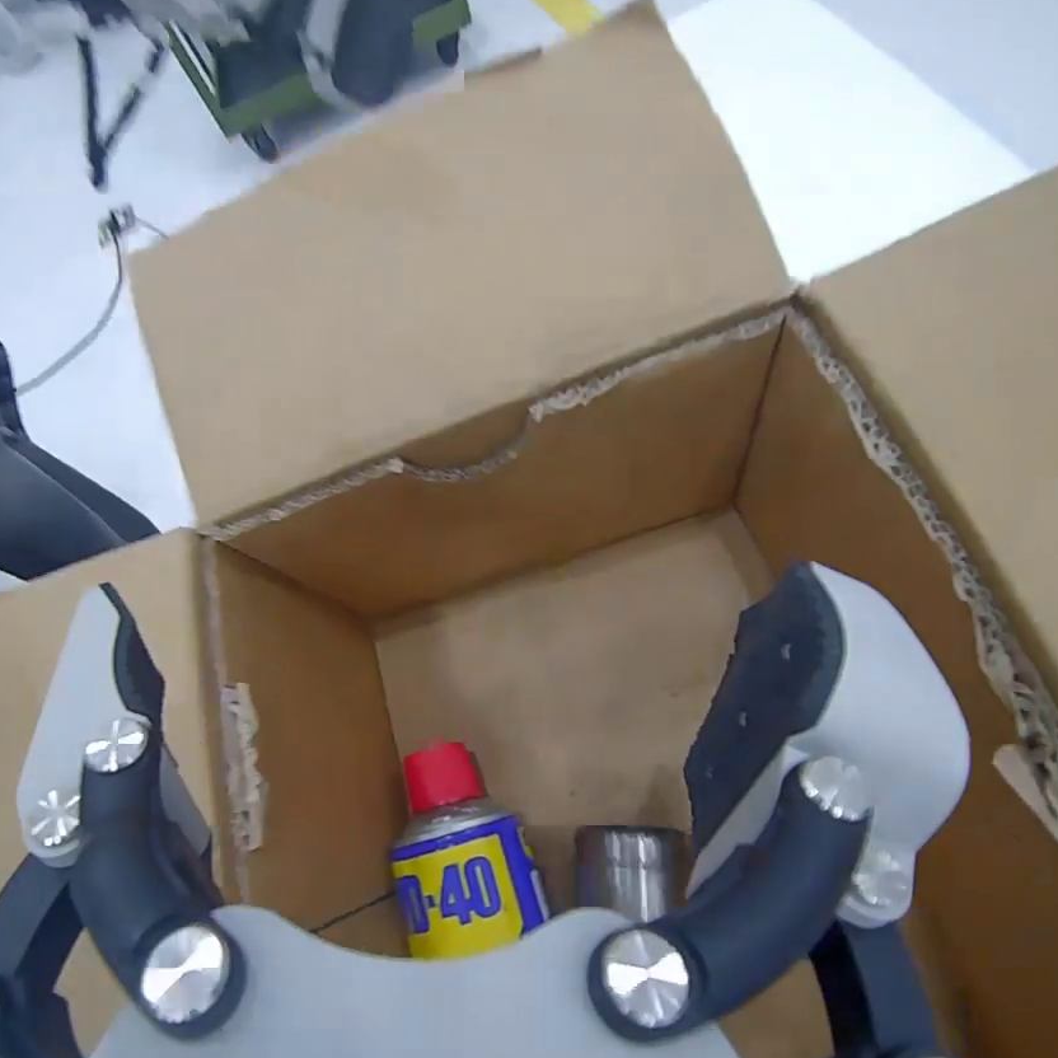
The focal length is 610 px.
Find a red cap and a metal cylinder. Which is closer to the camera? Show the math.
Red cap: pixel (439, 775), depth ≈ 27.8 cm
Metal cylinder: pixel (631, 872), depth ≈ 25.0 cm
Depths: 25.0 < 27.8
Answer: metal cylinder
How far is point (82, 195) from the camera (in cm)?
174.5
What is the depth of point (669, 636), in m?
0.313
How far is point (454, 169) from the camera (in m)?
0.225
